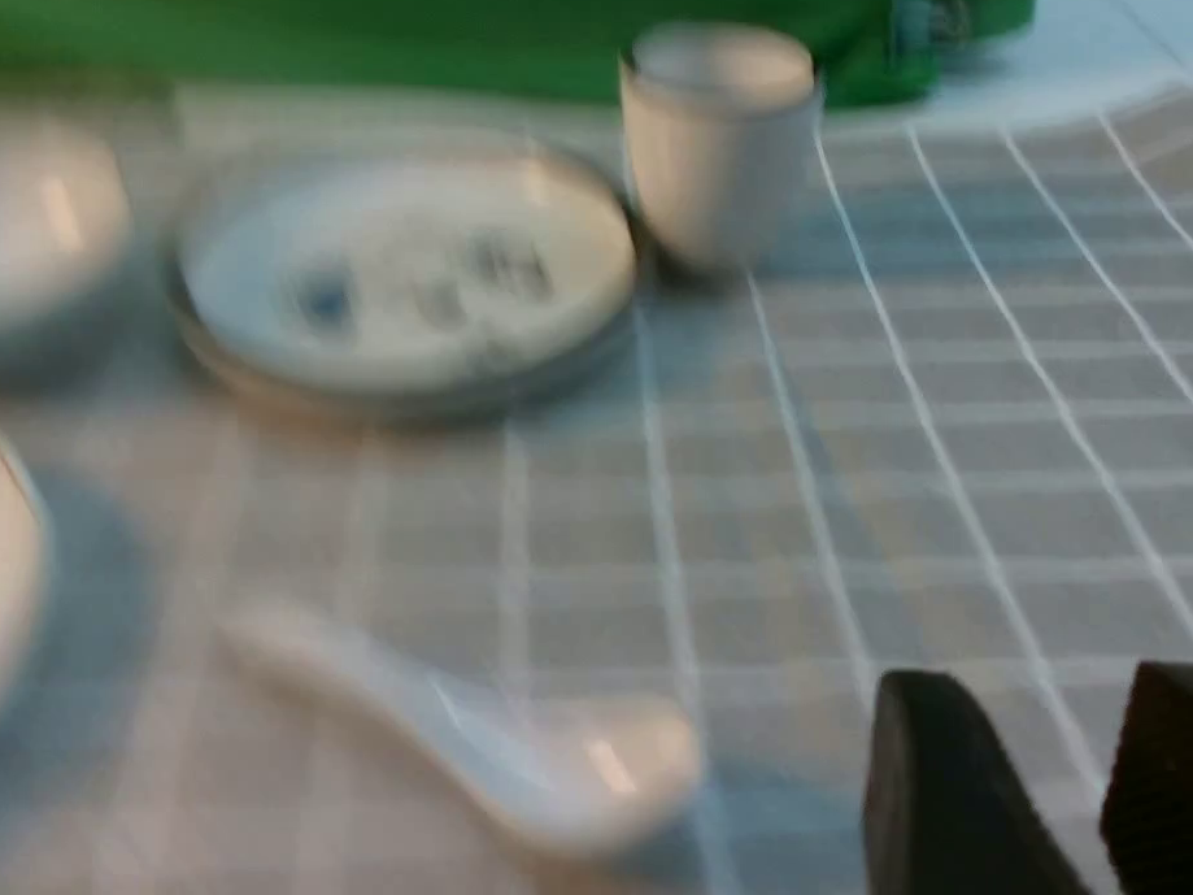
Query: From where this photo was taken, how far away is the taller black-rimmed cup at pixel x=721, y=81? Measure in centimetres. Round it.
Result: Its depth is about 48 cm.
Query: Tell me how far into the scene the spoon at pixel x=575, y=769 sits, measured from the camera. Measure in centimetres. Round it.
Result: 30 cm, roughly.
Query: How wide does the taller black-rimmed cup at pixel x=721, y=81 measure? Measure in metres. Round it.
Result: Roughly 0.07 m.
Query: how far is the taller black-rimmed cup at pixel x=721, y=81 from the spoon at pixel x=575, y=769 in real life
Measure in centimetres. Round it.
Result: About 30 cm apart.
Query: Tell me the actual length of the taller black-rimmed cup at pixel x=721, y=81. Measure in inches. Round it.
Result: About 4 in, I think.
